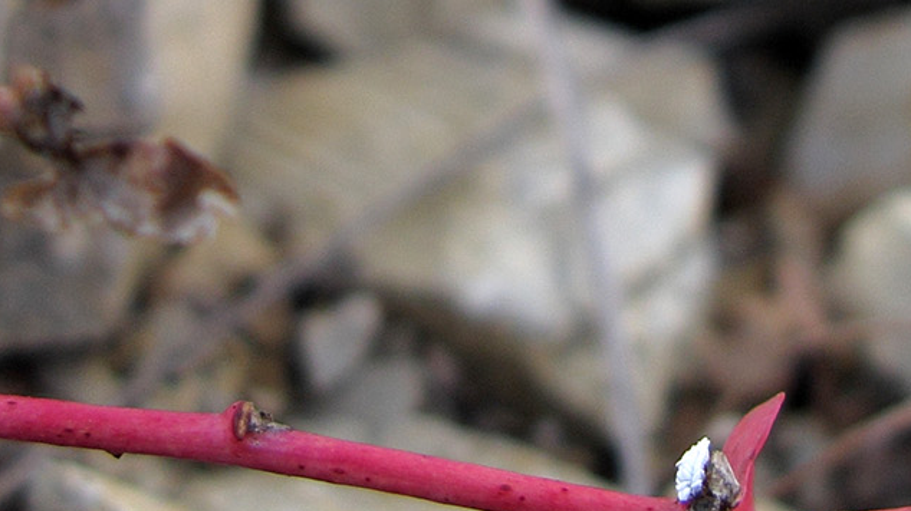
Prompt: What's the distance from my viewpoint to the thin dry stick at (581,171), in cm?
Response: 21 cm from the camera.

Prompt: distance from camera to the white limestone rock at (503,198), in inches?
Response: Around 9 in.

